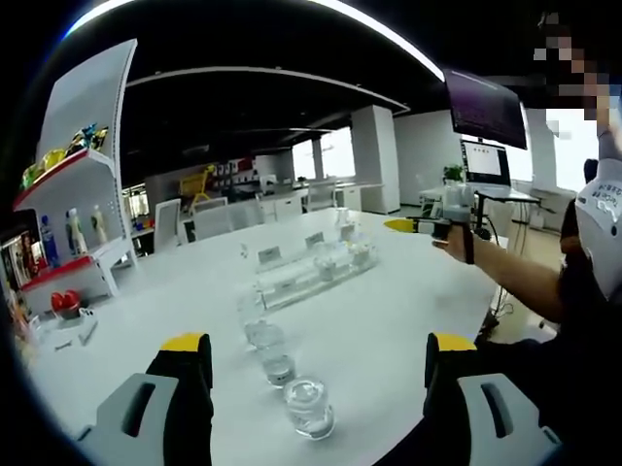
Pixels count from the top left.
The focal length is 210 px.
which of the spot at pixel x=195, y=216 and the spot at pixel x=376, y=165 does the camera see from farther away
Answer in a sentence.
The spot at pixel x=376, y=165 is the farther one.
Now find how far the spot at pixel x=449, y=256 is from the spot at pixel x=195, y=216. Answer in cm. Answer in a sentence.
That's roughly 126.5 cm.
Camera-wise, the spot at pixel x=449, y=256 or the spot at pixel x=190, y=156, which is closer? Tell me briefly.
Looks like the spot at pixel x=449, y=256.
